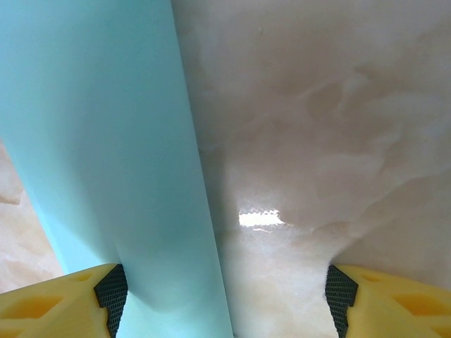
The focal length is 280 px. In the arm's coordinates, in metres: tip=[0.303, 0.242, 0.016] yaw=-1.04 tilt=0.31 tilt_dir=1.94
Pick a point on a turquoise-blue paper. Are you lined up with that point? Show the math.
Turquoise-blue paper: at (97, 132)
Going straight down, the gripper lands at: (234, 261)
Offset right in the image ≈ -0.040 m
Offset up in the image ≈ 0.048 m
Image right, in the arm's axes = (cos(yaw), sin(yaw)) = (cos(-1.04), sin(-1.04)) = (0.506, -0.862)
Image up, in the arm's axes = (-sin(yaw), cos(yaw)) = (0.862, 0.506)
Move = offset right × image right + offset up × image up = -0.040 × (0.506, -0.862) + 0.048 × (0.862, 0.506) = (0.021, 0.059) m
Target = tip + move = (0.303, 0.242) + (0.021, 0.059) = (0.324, 0.301) m
Length of the move = √(0.021² + 0.059²) = 0.063 m
Lined up (within 0.02 m)? 0.063 ≥ 0.02, so no
